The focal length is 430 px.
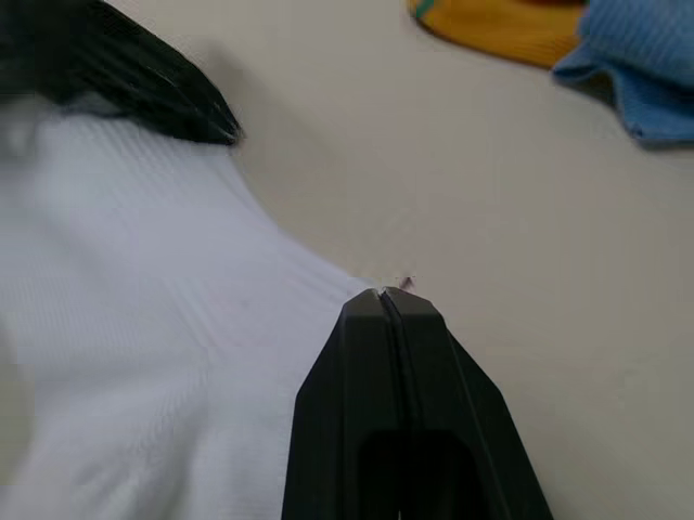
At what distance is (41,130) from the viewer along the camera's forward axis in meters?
0.181

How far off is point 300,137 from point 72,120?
0.331 feet

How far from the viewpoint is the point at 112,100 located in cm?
17.3

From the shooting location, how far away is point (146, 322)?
0.128m

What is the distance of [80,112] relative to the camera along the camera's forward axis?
0.183 meters

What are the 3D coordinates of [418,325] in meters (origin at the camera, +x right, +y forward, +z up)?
(0.012, 0.073, -0.011)

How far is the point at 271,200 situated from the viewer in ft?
0.512

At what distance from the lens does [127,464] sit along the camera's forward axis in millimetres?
90

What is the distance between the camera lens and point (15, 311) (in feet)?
0.441

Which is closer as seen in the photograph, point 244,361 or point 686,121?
point 244,361

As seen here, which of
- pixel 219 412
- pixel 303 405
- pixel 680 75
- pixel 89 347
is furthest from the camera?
pixel 680 75

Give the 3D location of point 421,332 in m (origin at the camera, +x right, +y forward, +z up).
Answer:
(0.012, 0.071, -0.012)

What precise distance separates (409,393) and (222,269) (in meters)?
0.092

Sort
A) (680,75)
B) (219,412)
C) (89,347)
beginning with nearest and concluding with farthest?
1. (219,412)
2. (89,347)
3. (680,75)

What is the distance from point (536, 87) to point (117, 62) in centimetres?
17.6

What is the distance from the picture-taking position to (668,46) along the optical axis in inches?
5.88

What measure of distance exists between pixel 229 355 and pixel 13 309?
0.255 feet

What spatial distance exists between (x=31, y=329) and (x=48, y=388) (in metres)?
0.023

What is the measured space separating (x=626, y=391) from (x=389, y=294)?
6.8 cm

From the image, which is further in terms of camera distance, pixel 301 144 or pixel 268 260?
pixel 301 144

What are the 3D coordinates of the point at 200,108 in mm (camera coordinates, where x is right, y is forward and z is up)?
(-59, 168, 61)

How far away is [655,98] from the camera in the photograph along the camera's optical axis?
162mm

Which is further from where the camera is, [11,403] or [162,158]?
[162,158]
